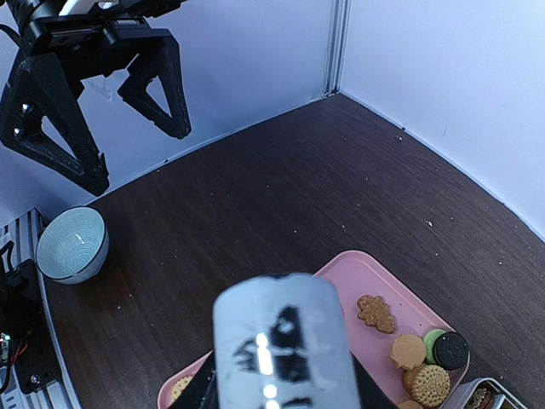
Give the depth of the point at (346, 79) relative to the camera.
[A] 660 millimeters
[B] 1307 millimeters
[C] 333 millimeters
[A]
How far back from the lens is the point at (154, 173)?
[A] 462 millimeters
[B] 965 millimeters
[A]
i need the depth for the point at (210, 262)
[A] 1458 millimeters
[B] 721 millimeters
[C] 176 millimeters
[D] 356 millimeters
[D]
What depth does the camera see the point at (447, 398) at?
[A] 121 millimeters
[B] 417 millimeters
[C] 225 millimeters
[D] 773 millimeters
[C]
I want to know how far the point at (392, 91) is from the point at (69, 245).
[A] 668 millimeters
[B] 3216 millimeters
[C] 1466 millimeters
[A]
